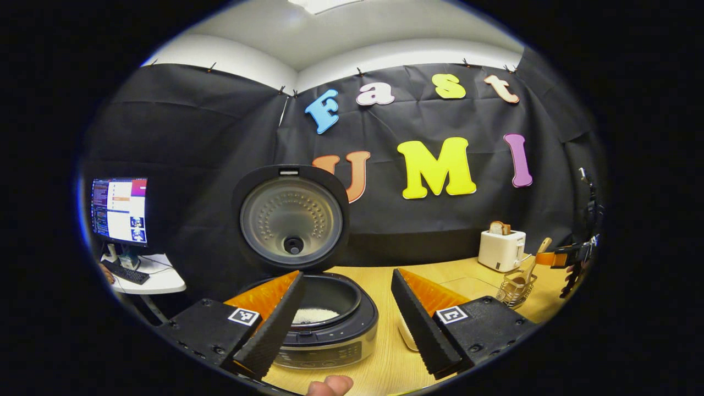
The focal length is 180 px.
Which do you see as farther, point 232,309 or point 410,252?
point 410,252

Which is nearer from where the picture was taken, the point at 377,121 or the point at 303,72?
the point at 377,121

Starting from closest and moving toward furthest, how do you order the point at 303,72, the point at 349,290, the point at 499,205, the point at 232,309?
the point at 232,309 → the point at 349,290 → the point at 499,205 → the point at 303,72

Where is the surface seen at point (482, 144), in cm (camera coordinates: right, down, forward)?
(57.6, -27.5, 56.7)

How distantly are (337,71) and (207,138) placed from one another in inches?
48.79

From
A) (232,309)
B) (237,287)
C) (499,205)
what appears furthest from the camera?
(237,287)

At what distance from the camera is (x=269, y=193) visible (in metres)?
0.27

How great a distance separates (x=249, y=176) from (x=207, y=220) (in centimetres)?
71.2

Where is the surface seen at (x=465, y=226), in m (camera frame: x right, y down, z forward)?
(0.479, 0.127, 0.610)

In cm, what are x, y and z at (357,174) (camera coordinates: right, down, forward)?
(3.2, -13.8, 81.9)

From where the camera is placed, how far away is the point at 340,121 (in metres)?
0.88

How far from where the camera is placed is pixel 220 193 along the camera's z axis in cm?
72.0

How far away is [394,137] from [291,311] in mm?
812

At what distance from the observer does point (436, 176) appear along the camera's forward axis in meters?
0.66

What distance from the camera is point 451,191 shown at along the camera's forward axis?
635mm

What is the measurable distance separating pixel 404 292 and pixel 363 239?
0.67 metres

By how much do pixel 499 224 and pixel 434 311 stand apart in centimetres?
66.5

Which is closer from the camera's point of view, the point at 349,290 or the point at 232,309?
the point at 232,309

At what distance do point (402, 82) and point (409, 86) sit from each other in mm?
61

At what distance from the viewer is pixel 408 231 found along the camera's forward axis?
2.296 feet

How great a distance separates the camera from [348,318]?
0.17 m

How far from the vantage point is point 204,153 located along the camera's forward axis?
2.067ft

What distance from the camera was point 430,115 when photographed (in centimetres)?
66.9
